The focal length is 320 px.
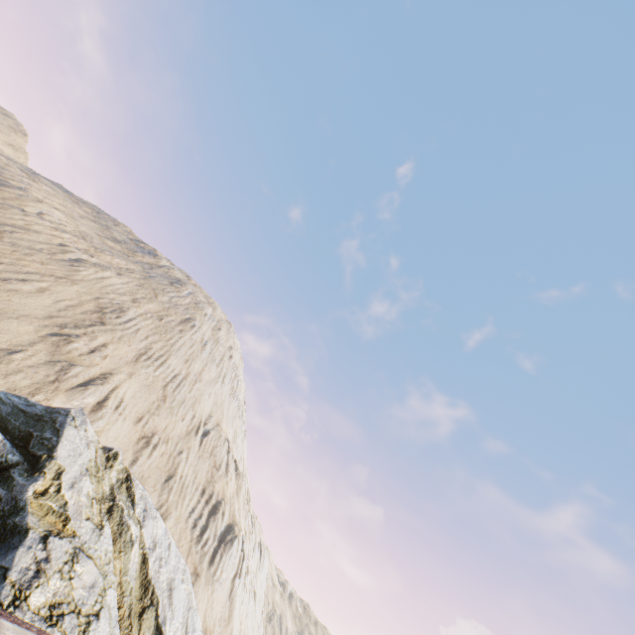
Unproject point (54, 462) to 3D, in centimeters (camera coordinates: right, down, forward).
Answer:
(-1003, 554, 1209)

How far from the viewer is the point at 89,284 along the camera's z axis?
42094 millimetres

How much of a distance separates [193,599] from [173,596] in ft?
7.85

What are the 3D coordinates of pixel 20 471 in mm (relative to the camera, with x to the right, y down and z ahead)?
(-10646, 5528, 11375)

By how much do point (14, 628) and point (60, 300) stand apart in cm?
4115

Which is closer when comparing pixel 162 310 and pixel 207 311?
pixel 162 310

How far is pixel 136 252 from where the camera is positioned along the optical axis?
67.1 metres

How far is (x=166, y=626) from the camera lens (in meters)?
12.8

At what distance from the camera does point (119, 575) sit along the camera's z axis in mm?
12531

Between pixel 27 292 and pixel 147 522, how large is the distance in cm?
3028

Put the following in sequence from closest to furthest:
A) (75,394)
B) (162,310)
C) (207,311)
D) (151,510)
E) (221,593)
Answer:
1. (151,510)
2. (75,394)
3. (221,593)
4. (162,310)
5. (207,311)

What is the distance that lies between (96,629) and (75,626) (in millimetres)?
874

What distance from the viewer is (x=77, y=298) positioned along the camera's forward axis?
38.7 metres

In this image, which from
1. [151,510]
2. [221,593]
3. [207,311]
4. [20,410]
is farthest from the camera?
[207,311]

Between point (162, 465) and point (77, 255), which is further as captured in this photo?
point (77, 255)

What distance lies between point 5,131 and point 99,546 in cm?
10617

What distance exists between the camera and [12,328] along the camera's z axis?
2811 centimetres

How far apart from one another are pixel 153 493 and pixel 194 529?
6575 millimetres

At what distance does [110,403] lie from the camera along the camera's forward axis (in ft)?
106

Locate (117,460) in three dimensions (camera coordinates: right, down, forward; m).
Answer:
(-9.65, 6.92, 15.33)

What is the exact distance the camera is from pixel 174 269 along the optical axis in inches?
3017

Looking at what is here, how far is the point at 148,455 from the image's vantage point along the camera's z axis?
35125mm
